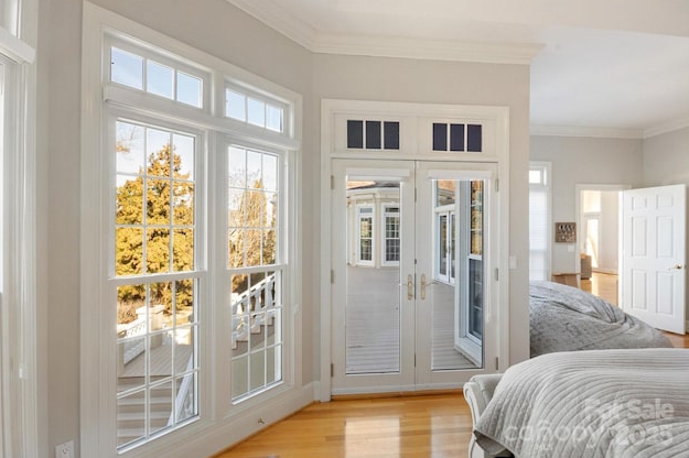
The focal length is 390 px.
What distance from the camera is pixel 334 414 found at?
10.0 feet

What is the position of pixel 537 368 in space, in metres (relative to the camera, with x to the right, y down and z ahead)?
(0.85, 0.61, 1.72)

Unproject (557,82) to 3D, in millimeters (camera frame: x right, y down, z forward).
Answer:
(2257, -1561, 4158)

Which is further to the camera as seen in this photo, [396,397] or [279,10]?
[396,397]

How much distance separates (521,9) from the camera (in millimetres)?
2955

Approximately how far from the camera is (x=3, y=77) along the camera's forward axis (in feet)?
5.17

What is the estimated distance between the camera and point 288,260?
10.1ft

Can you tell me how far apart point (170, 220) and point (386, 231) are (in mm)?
1781

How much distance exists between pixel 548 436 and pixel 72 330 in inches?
81.8

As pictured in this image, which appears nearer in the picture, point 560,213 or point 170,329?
point 170,329

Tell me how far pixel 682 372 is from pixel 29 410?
2748 millimetres

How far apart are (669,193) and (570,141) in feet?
4.78

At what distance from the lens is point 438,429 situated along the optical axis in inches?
110

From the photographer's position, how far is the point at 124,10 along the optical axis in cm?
202

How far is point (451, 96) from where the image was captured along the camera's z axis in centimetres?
340

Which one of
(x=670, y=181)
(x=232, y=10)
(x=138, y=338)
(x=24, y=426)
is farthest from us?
(x=670, y=181)

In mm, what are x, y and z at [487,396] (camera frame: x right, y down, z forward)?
(698, 818, 1910)

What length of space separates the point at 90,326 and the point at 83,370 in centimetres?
21

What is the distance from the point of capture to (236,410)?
104 inches

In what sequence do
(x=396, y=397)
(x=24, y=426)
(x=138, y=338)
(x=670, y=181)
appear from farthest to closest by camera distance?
(x=670, y=181)
(x=396, y=397)
(x=138, y=338)
(x=24, y=426)

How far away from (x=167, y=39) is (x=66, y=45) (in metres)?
0.53

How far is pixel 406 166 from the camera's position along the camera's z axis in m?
3.38

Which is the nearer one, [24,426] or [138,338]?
[24,426]
